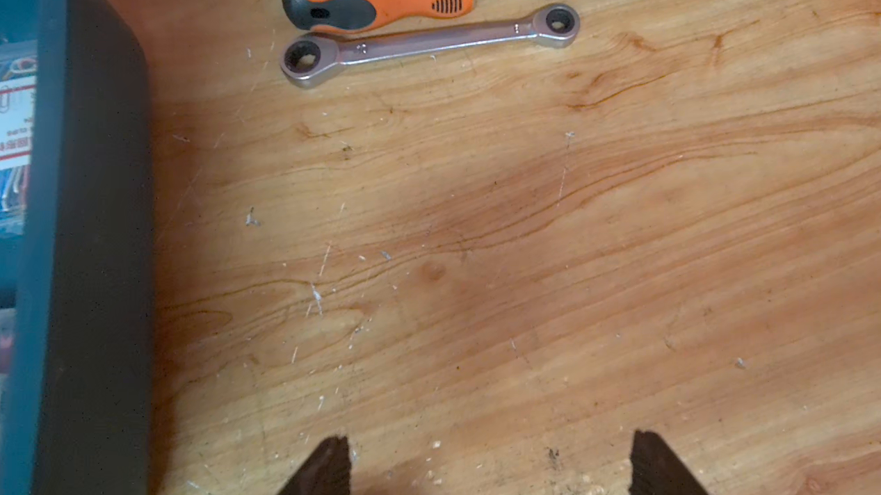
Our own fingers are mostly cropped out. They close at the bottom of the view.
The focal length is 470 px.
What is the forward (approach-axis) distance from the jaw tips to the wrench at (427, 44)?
0.163 m.

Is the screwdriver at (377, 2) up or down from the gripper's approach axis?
Up.

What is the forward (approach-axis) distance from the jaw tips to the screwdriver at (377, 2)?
0.160 m.

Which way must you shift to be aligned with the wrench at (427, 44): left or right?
Left.

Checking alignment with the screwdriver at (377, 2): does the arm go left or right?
Left.

